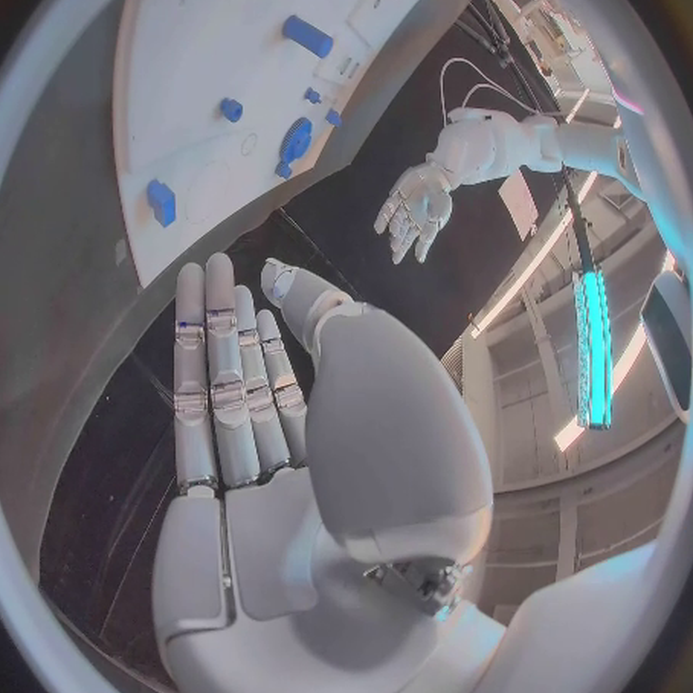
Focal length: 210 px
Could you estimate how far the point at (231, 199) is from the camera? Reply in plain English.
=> From the lens, the point at (231, 199) is about 20.3 centimeters away.
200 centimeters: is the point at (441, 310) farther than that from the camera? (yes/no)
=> no
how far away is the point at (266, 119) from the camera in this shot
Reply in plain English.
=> The camera is separated from the point at (266, 119) by 15.6 centimeters.
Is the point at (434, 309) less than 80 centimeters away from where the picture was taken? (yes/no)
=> no
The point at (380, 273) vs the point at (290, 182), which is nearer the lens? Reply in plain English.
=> Measured from the camera, the closer of the point at (380, 273) and the point at (290, 182) is the point at (290, 182).
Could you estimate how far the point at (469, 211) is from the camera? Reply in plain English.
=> From where the picture was taken, the point at (469, 211) is about 86.4 centimeters away.
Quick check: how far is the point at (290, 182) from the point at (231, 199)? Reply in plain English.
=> A string stretched from the point at (290, 182) to the point at (231, 199) would measure 18.0 centimeters.
